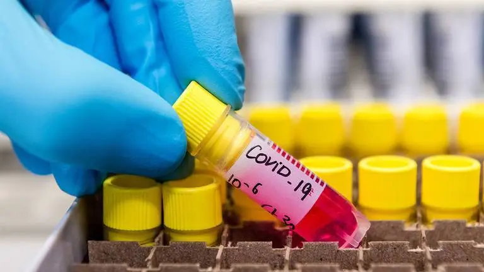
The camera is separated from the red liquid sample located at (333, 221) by 22.7 cm.
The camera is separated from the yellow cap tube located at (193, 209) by 22.5 cm.
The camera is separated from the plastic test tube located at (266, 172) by 22.0 cm.
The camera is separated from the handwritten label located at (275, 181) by 22.1 cm.
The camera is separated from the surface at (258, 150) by 22.0 cm.
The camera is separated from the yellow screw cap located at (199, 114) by 22.0 cm.
